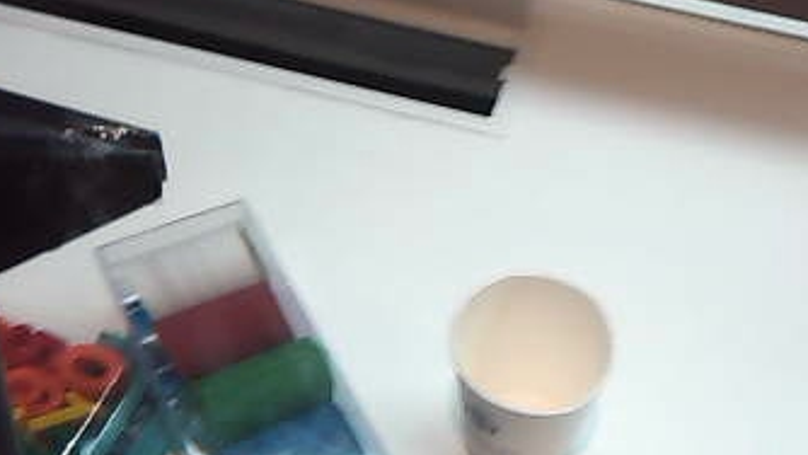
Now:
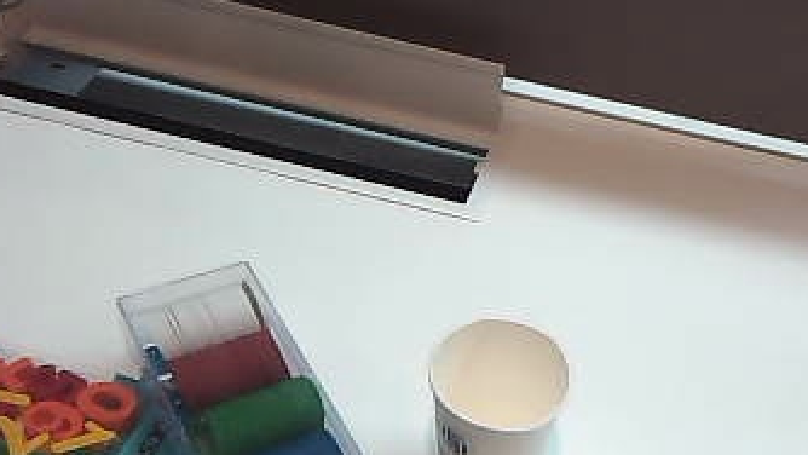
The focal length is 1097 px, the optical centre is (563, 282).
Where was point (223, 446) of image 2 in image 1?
[219, 424]
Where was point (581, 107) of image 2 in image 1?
out of view
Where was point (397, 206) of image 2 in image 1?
[412, 121]
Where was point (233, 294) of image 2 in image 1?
[227, 239]
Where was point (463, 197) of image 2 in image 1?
[487, 108]
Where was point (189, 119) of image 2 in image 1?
[179, 20]
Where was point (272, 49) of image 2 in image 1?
out of view
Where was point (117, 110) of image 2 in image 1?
[98, 11]
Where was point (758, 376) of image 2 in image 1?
out of view
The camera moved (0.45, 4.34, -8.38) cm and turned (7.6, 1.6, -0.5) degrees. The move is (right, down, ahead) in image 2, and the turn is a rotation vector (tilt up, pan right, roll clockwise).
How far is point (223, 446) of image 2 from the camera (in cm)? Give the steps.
Match in image 1: (219, 424)
Lens distortion: small
Corrected for the turn = (219, 424) rotated by (-7.6, -1.6, 0.5) degrees = (173, 574)
Parallax in y = 574 − 446 = 128 px
Pixels from centre = 574 − 282 = 292 px
Depth = (focal length × move down − pixels from centre × move ahead) / parallax = (1097 × 4.34 − 292 × (-8.38)) / 128 = (4760.98 − (-2446.96)) / 128 = 7207.94 / 128 = 56.3 cm
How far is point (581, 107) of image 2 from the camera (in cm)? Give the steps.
Match in image 1: out of view, so can't triangulate
Depth by eye ≈ 87.2 cm
